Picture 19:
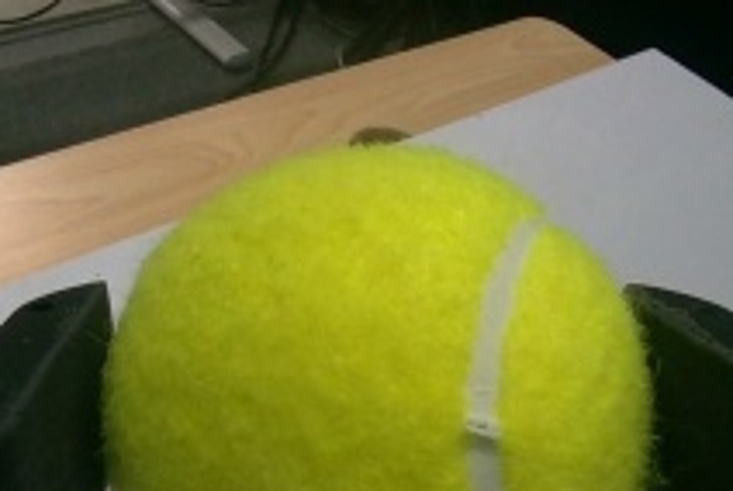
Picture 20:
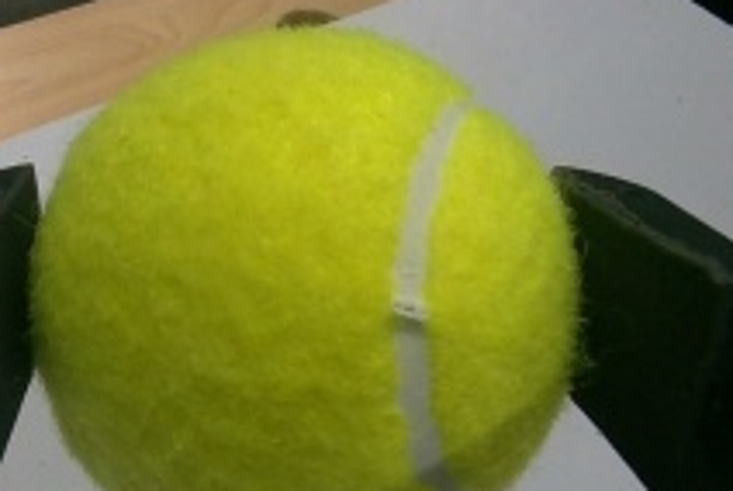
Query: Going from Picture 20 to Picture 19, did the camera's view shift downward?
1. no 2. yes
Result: 1
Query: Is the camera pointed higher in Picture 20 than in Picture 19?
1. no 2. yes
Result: 1
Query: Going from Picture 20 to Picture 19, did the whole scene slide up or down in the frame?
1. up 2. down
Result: 2
